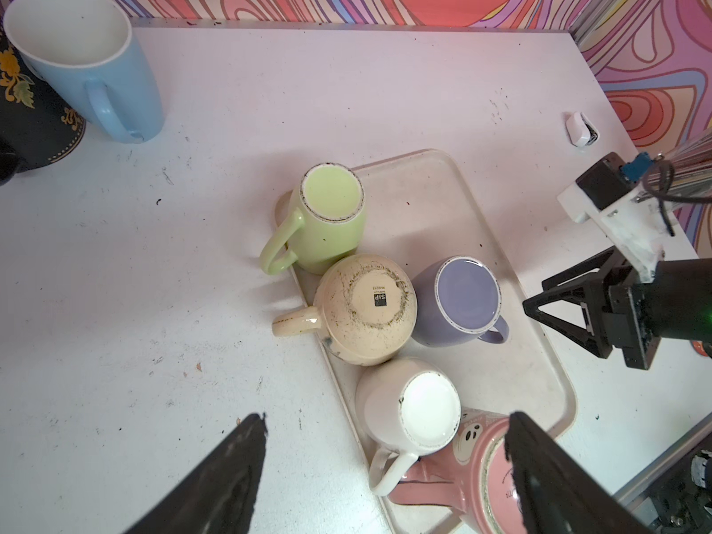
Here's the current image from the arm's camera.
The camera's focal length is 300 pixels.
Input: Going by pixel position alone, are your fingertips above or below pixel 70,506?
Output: above
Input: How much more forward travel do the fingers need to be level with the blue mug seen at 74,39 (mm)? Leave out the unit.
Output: 279
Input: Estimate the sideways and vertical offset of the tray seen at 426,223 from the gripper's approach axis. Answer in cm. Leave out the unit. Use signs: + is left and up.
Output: (-5.9, -5.0)
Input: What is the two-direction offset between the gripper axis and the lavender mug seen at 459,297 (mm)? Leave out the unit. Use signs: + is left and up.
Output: (-74, -71)
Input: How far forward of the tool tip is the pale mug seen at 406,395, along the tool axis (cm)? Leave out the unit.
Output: 10.0
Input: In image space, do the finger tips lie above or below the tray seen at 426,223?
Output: below
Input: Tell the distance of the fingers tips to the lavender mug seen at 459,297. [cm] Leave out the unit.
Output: 20.9
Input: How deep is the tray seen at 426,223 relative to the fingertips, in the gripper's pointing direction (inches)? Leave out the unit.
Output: 12.6
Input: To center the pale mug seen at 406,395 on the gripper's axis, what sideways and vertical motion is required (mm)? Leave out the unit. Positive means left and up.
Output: (-17, -101)
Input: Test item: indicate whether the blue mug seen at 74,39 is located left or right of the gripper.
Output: left
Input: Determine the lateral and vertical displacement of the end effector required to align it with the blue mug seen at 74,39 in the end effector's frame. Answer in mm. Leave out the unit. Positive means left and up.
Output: (289, 136)
